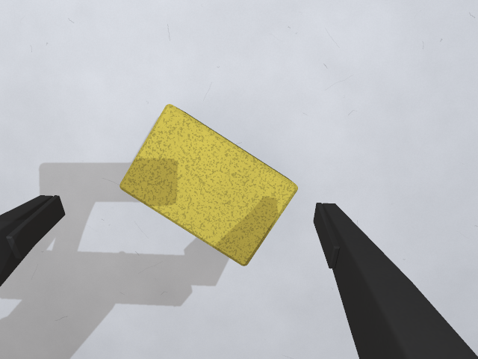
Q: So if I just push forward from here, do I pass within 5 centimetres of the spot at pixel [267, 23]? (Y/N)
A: N
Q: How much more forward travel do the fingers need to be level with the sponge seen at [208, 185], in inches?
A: 1.7 inches
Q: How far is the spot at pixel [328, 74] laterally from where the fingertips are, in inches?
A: Right by 3.0 inches
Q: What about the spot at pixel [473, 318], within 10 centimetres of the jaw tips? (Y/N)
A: N
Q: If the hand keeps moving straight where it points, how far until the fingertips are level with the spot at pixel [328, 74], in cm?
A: 9.9 centimetres
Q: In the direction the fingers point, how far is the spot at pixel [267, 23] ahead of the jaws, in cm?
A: 11.1 centimetres
